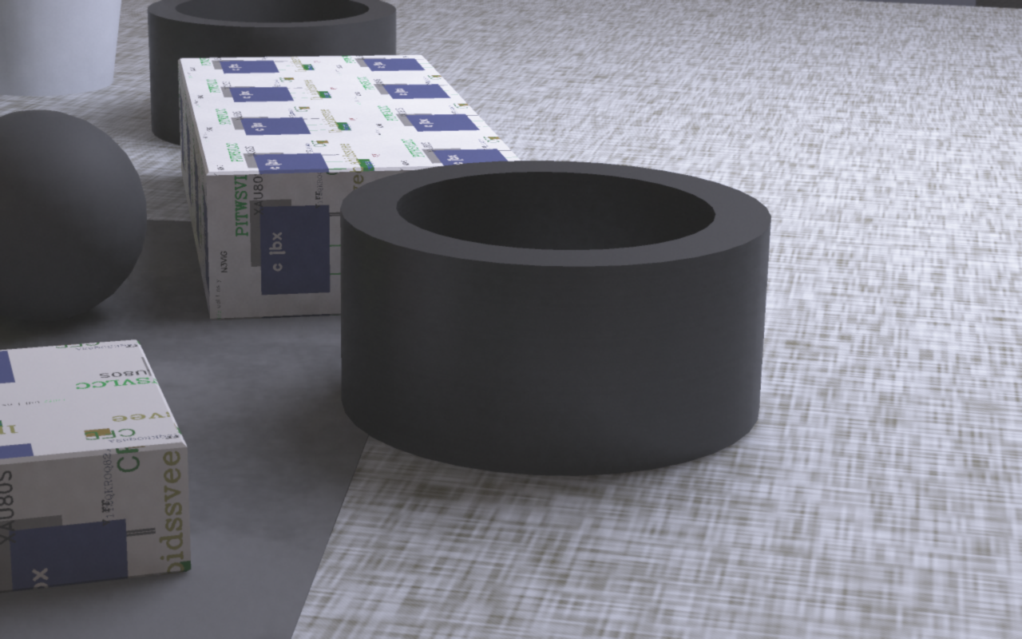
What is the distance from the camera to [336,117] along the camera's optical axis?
1.942 ft

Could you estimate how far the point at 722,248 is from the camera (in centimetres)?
43.0

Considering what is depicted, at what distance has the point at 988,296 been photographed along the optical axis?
571 mm

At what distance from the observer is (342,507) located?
41.1 centimetres

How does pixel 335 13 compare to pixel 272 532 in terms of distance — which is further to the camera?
pixel 335 13

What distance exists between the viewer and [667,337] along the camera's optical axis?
42.5cm

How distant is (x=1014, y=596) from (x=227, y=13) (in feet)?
1.654

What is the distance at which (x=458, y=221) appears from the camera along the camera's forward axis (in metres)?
0.494

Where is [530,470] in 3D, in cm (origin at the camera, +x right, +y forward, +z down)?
(0.4, 42.8, 3.3)

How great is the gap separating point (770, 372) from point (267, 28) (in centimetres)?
29.5

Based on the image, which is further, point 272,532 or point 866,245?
point 866,245

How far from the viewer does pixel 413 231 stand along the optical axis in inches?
17.30

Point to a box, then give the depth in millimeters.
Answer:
[302,164], 529 millimeters

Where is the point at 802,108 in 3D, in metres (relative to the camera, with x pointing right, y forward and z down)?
(0.126, 0.841, -0.091)

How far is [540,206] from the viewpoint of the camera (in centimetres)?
50.2

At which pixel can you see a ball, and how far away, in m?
[65, 216], 0.498 m

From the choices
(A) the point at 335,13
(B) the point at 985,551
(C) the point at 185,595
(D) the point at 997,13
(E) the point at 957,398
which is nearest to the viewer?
(C) the point at 185,595

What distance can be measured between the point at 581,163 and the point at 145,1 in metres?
0.652

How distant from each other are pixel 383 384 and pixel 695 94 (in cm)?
45.4
